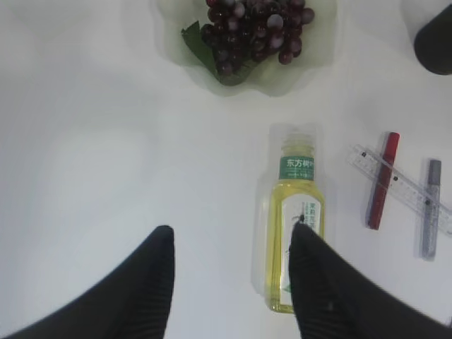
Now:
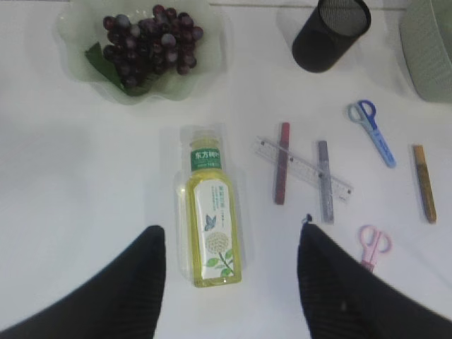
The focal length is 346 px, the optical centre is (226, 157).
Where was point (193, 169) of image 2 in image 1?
[281, 177]
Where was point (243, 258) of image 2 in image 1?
hidden
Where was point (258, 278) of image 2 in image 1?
hidden
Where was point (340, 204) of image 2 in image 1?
[447, 240]
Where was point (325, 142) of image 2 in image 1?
[439, 162]
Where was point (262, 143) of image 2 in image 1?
[363, 154]
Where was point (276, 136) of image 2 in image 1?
[380, 147]
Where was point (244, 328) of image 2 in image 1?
out of view
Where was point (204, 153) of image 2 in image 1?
[297, 161]
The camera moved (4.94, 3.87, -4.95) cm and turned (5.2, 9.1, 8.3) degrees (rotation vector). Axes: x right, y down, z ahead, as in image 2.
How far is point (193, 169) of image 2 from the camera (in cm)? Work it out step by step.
Match in image 1: (281, 177)
Lens distortion: small
Without the rotation = (281, 177) rotated by (-5.2, -9.1, -8.3) degrees = (231, 204)
Shift in x = 231 - 193 = 38 px
Pixels from centre = 231 - 226 = 5 px
Depth = (focal length × move right - pixels from centre × move ahead) / shift = (346 × 4.94 - 5 × (-4.95)) / 38 = (1709.24 - (-24.75)) / 38 = 1733.99 / 38 = 45.6 cm
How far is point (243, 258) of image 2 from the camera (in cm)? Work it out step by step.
Match in image 1: hidden, so can't triangulate
Estimated depth ≈ 47.7 cm
